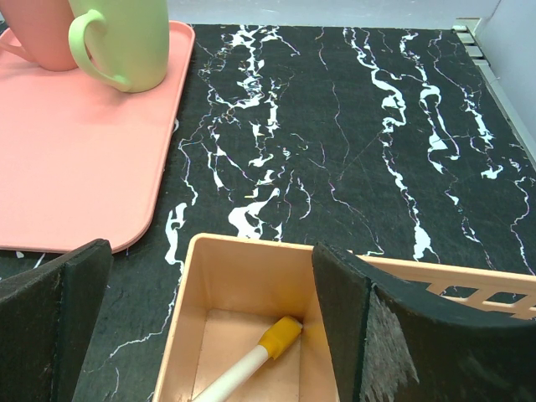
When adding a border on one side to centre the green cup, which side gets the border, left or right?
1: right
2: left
2
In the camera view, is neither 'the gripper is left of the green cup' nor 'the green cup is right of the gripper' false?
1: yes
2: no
2
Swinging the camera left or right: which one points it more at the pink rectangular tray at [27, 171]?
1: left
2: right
1
